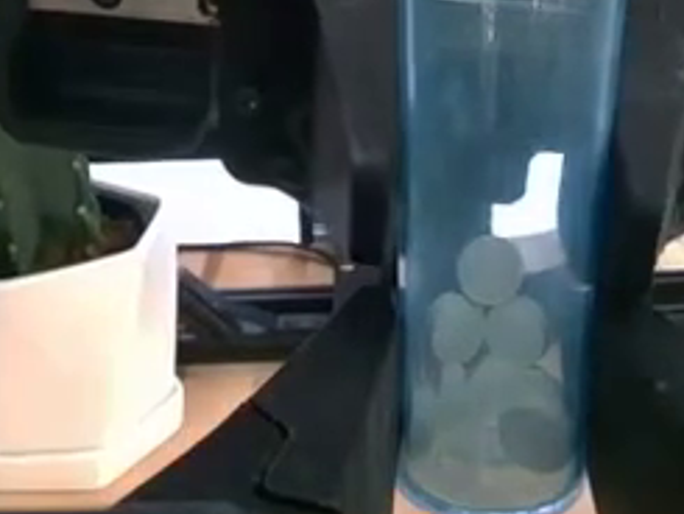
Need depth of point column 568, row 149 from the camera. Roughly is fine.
Looking through the camera, point column 568, row 149 is about 0.09 metres away.
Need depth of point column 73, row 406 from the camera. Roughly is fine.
Looking through the camera, point column 73, row 406 is about 0.51 metres away.
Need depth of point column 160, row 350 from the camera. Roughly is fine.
Looking through the camera, point column 160, row 350 is about 0.54 metres away.
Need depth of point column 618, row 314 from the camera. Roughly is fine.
Looking through the camera, point column 618, row 314 is about 0.09 metres away.
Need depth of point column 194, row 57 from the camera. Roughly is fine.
Looking through the camera, point column 194, row 57 is about 0.18 metres away.
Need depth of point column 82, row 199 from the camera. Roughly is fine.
Looking through the camera, point column 82, row 199 is about 0.50 metres away.
